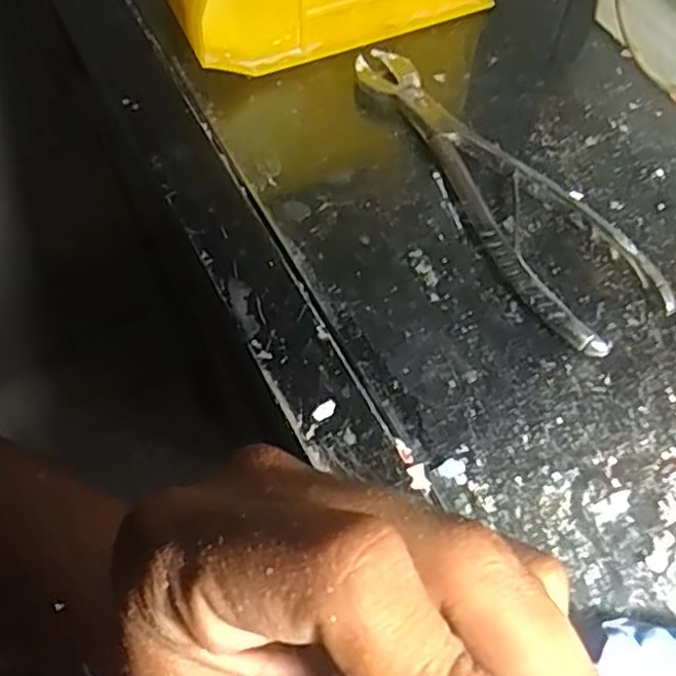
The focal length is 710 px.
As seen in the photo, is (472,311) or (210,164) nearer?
(472,311)

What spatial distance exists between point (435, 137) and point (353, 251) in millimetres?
74

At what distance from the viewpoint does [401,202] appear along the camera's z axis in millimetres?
336

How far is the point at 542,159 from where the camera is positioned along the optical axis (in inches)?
13.79

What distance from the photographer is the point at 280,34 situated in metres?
0.361

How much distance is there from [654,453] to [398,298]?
4.74 inches

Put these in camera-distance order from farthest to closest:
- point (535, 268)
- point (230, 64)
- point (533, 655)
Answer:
point (230, 64), point (535, 268), point (533, 655)

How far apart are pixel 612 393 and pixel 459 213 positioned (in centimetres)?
10.7

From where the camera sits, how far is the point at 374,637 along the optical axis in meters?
0.111

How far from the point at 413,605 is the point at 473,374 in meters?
0.187

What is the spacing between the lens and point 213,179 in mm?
338

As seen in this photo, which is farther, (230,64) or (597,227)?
(230,64)

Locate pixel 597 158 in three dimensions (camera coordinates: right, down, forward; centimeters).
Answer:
(12.8, -8.8, 35.1)

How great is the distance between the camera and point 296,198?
33.5 centimetres

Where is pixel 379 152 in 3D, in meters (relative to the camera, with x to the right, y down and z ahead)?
(0.020, -0.091, 0.350)

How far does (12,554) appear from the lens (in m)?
0.300

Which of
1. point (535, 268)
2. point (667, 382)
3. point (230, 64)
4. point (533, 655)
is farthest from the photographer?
point (230, 64)

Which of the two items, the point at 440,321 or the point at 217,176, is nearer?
the point at 440,321

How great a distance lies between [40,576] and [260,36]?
0.889 feet

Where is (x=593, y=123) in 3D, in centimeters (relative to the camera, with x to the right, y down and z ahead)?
(12.9, -10.8, 36.1)

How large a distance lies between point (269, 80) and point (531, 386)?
20.8 cm

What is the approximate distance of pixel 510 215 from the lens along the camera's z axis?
13.09 inches

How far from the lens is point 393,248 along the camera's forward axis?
1.062 ft
